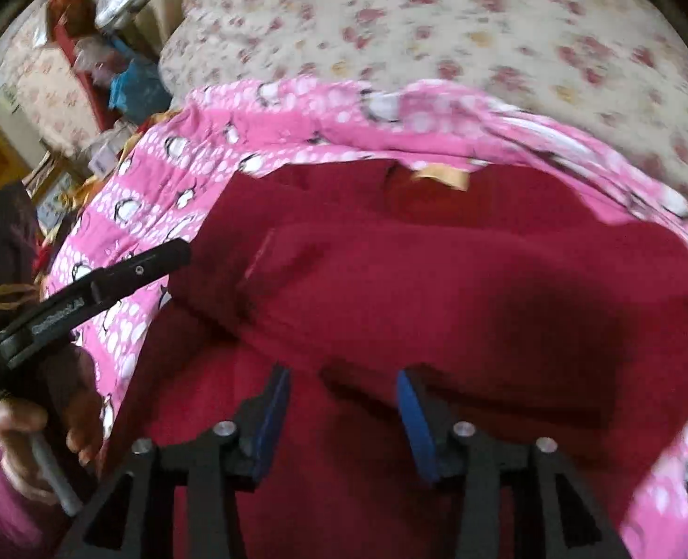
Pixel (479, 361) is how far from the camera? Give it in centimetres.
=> 11.7 centimetres.
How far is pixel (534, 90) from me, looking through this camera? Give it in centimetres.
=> 17.4 centimetres.
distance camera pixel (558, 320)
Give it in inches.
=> 4.4 inches.
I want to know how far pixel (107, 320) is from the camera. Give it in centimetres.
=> 25.3 centimetres.
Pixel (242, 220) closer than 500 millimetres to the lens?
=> Yes.
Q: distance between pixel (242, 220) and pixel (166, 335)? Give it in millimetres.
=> 110 millimetres.
